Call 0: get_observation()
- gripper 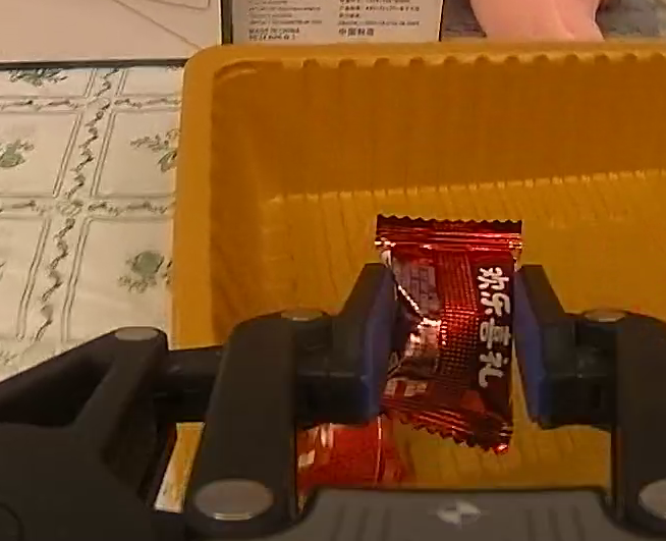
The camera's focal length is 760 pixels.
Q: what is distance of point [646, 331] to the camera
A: About 9.7cm.
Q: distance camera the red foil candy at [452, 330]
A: About 14.9cm.
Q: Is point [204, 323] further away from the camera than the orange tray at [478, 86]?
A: No.
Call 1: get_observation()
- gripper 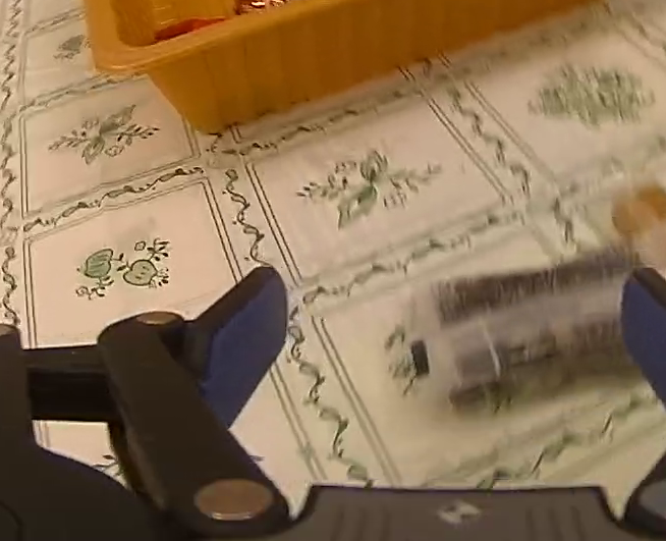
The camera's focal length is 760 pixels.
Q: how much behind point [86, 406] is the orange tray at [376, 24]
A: About 20.5cm.
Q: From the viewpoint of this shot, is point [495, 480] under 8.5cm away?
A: No.
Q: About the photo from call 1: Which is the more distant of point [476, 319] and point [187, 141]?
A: Point [187, 141].
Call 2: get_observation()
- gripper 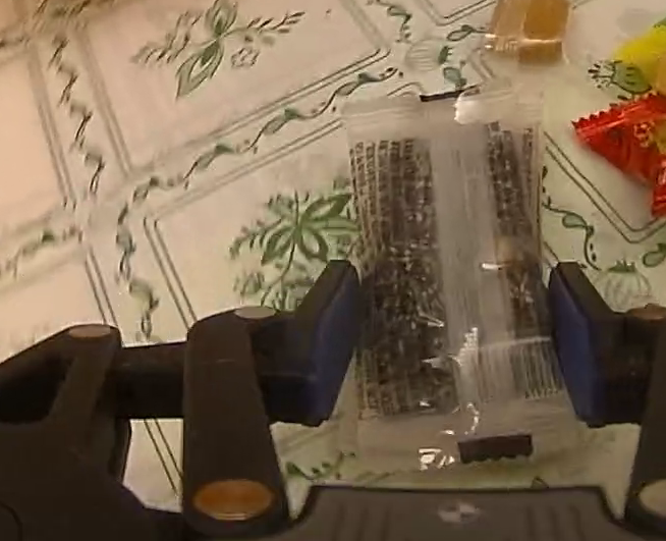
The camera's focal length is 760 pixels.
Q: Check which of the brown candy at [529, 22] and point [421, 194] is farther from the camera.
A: The brown candy at [529, 22].
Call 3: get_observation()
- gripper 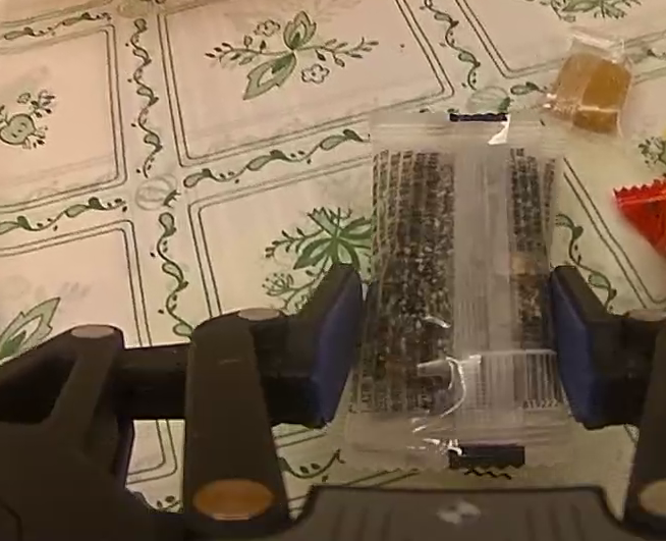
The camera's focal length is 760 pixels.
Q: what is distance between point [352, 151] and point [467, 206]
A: About 6.4cm.
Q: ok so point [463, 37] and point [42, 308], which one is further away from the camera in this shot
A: Point [463, 37].
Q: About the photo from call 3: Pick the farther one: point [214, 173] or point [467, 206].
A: Point [214, 173].
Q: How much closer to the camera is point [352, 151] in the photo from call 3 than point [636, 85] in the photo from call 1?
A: 8.5cm.
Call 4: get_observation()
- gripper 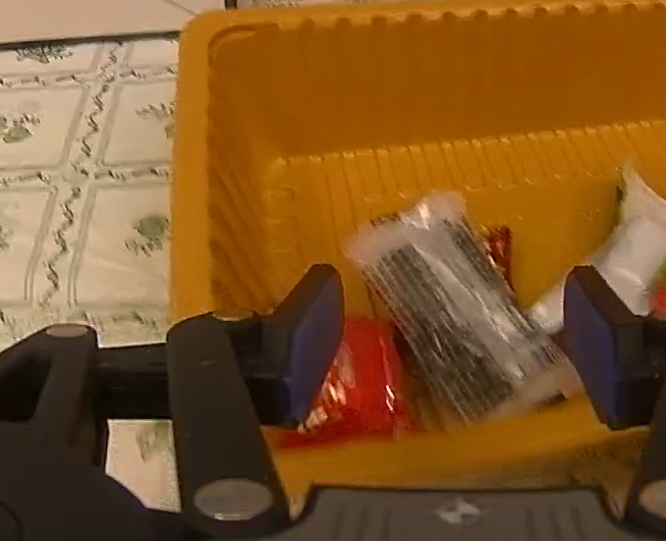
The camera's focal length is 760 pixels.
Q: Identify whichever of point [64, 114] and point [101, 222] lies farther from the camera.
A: Point [64, 114].
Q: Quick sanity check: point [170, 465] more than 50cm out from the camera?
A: No.
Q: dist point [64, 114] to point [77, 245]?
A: About 10.0cm.
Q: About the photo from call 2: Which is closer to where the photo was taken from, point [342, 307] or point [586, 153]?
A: Point [342, 307].
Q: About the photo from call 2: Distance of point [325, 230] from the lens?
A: About 19.1cm.
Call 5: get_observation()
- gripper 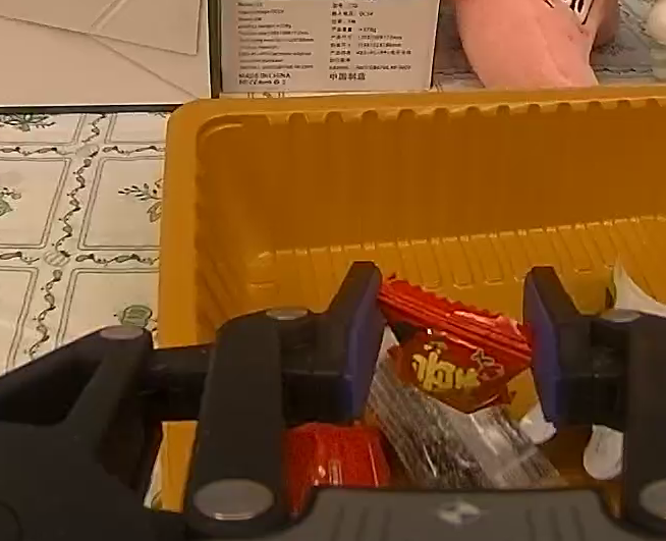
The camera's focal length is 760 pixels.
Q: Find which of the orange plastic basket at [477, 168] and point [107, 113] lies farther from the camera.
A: Point [107, 113].
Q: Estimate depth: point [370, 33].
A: About 44.0cm.
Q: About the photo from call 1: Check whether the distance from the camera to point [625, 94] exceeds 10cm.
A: Yes.
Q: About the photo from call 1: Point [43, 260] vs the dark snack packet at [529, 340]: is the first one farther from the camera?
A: Yes.
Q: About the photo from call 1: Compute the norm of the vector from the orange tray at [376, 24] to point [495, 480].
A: About 18.8cm.
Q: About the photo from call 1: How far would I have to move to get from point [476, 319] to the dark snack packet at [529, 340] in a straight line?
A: About 1.8cm.
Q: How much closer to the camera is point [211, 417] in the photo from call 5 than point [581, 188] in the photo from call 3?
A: 11.7cm.
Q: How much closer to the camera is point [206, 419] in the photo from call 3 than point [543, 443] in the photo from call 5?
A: 18.2cm.
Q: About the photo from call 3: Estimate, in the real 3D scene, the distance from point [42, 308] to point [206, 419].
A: About 13.2cm.
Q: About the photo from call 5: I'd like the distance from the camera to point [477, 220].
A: About 35.2cm.
